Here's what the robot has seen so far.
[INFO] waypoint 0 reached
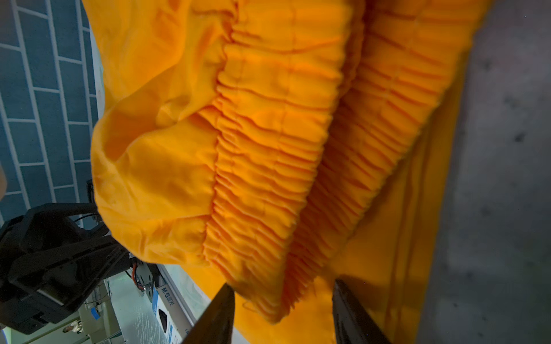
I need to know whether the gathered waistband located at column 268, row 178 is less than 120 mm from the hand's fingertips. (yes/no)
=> yes
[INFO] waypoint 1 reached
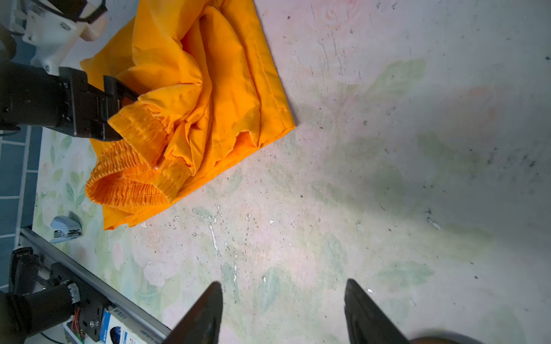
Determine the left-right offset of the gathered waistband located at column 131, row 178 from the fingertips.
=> 188 mm left
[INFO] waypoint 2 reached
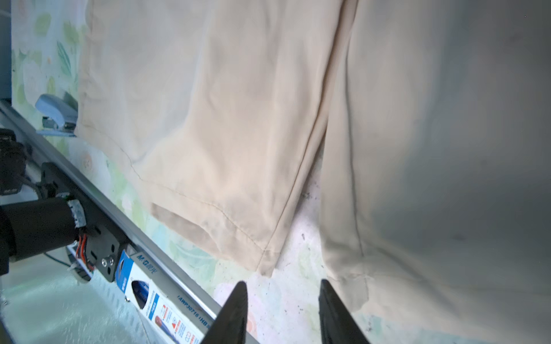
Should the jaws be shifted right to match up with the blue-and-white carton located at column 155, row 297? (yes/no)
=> no
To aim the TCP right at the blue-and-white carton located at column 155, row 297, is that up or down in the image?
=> down
